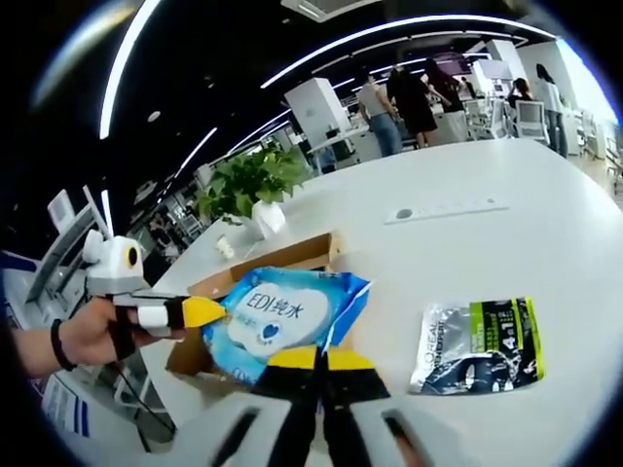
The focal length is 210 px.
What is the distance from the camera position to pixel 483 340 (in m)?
0.161

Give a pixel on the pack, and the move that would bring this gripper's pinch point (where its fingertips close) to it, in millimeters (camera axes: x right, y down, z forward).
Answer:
(278, 316), offset (-43, -4, 24)

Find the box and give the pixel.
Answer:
(292,264)

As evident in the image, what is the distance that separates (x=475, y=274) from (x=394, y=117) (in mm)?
2809

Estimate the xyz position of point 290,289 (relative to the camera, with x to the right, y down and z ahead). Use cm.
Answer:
(-2.5, 3.3, 17.2)

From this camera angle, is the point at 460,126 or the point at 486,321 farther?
the point at 460,126

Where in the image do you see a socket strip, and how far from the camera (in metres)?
[444,206], 0.391 metres

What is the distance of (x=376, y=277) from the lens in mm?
332

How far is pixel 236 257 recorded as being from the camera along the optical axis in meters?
0.709

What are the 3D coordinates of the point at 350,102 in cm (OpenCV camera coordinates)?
(91.3, -445.5, 495.1)

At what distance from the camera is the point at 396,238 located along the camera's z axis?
0.386m

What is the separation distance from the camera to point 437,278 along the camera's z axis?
26.7 centimetres

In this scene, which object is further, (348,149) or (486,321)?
(348,149)

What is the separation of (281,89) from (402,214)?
579.9 centimetres

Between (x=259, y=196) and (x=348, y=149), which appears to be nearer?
(x=259, y=196)

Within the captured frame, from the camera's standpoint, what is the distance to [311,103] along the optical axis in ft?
14.662

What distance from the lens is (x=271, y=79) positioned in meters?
3.055

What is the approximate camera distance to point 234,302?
20.4cm

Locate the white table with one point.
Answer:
(506,252)

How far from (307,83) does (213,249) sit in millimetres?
5464

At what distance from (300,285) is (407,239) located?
274 mm
